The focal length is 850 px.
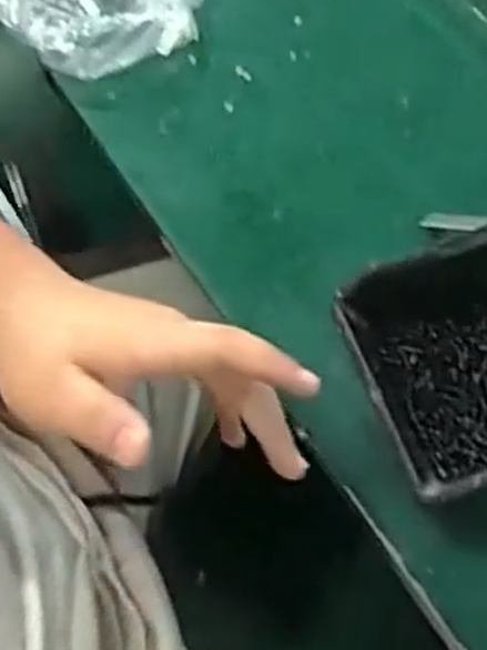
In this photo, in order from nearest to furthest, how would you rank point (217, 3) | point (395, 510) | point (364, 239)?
point (395, 510)
point (364, 239)
point (217, 3)

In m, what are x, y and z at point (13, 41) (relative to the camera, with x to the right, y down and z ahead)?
(-0.151, -0.187, 0.541)

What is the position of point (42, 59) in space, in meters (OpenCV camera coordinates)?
(-0.132, -0.175, 0.543)

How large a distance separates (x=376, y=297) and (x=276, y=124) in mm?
148

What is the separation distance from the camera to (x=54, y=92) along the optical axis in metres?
0.542

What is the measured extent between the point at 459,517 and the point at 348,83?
0.939ft

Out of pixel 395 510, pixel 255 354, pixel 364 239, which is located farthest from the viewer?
pixel 364 239

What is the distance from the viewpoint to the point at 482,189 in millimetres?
510

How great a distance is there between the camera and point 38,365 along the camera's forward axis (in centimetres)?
37.8

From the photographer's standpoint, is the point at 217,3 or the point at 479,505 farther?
the point at 217,3

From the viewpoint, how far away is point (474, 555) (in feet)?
1.456

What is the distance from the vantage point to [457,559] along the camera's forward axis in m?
0.443

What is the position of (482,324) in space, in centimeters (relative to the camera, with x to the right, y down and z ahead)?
(13.4, -0.2, 47.9)

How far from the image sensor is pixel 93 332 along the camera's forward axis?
0.380m

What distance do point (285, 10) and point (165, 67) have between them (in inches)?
4.10

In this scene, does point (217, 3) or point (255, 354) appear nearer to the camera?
point (255, 354)

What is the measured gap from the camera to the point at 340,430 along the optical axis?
463 mm

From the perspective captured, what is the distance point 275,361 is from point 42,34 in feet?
1.017

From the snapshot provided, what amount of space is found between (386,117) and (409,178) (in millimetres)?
50

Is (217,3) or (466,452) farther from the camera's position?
(217,3)

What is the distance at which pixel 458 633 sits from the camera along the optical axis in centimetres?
43.2

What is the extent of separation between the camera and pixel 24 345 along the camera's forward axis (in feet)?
1.254

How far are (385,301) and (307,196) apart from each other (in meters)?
0.091
